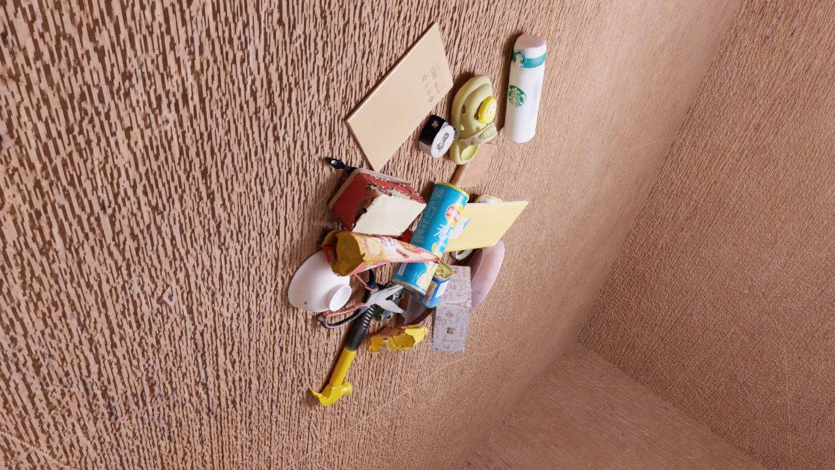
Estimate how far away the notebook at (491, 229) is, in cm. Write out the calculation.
Edges: (445, 250), (528, 202)
Actual size parallel to the image plane ≈ 20.7 cm
Apparent size = √((528 - 445)² + (250 - 202)²) = 96 px
Focal length ≈ 600 px
Depth = focal length × actual size / apparent size = 600 × 20.7 / 96 = 129.4 cm
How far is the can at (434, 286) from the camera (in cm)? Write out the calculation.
Edges: (413, 298), (452, 269)
Actual size parallel to the image plane ≈ 10.1 cm
Apparent size = √((452 - 413)² + (298 - 269)²) = 49 px
Depth = focal length × actual size / apparent size = 600 × 10.1 / 49 = 123.7 cm
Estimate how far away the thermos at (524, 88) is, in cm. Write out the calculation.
Edges: (530, 34), (517, 142)
Actual size parallel to the image plane ≈ 21.5 cm
Apparent size = √((530 - 517)² + (142 - 34)²) = 109 px
Depth = focal length × actual size / apparent size = 600 × 21.5 / 109 = 118.3 cm
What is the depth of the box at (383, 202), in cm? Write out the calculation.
Edges: (345, 180), (407, 228)
Actual size parallel to the image plane ≈ 12.8 cm
Apparent size = √((407 - 345)² + (228 - 180)²) = 78 px
Depth = focal length × actual size / apparent size = 600 × 12.8 / 78 = 98.5 cm
